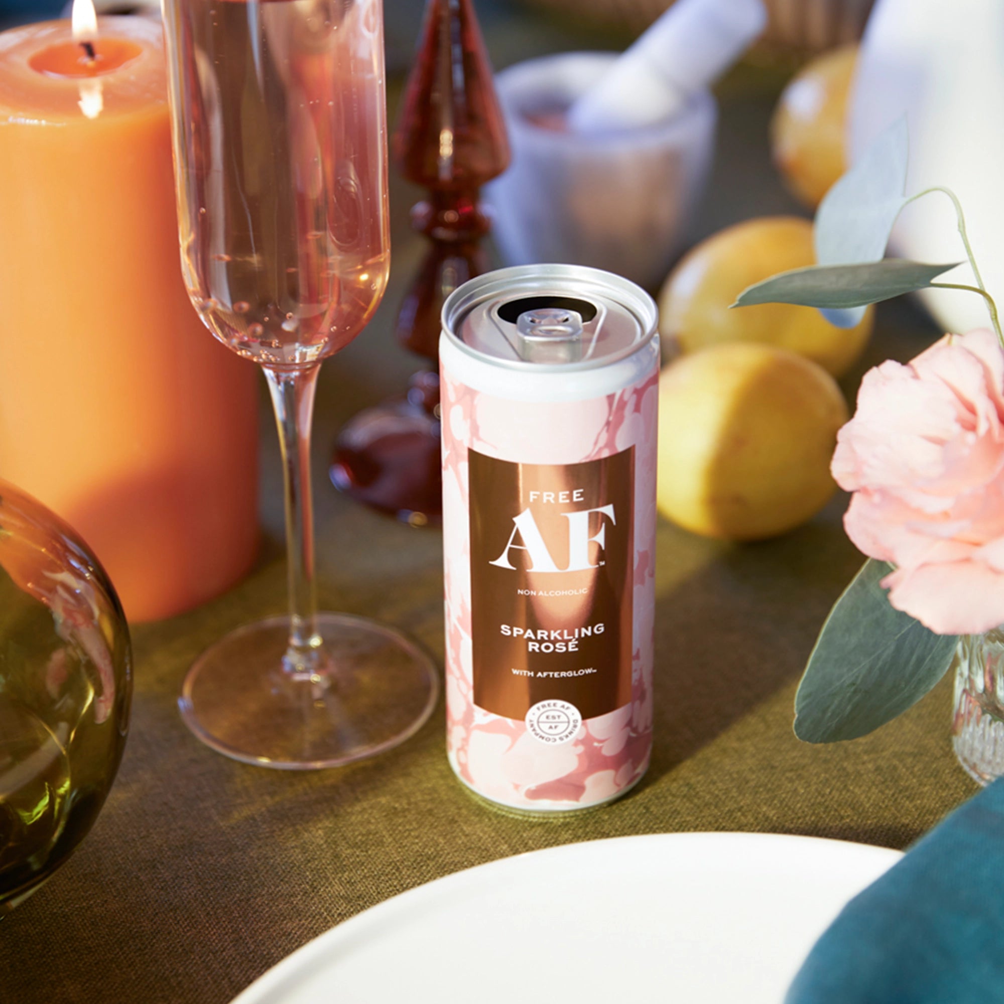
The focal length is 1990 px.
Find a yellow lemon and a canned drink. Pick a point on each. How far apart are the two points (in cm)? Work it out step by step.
Yellow lemon: pixel (763, 322), depth: about 65.4 cm
Canned drink: pixel (548, 534), depth: about 47.9 cm
Gap in the image plane: about 10.0 cm
Depth gap = 65.4 - 47.9 = 17.5 cm
Distance = sqrt(gap in the image plane^2 + depth gap^2) = sqrt(10.0^2 + 17.5^2) = 20.2 cm
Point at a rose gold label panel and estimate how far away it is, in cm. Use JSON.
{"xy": [552, 583], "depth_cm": 48.4}
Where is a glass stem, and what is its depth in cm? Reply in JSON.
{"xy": [298, 511], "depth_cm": 55.1}
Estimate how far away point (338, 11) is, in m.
0.47
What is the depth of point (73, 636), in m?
0.48
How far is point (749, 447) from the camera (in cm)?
58.8
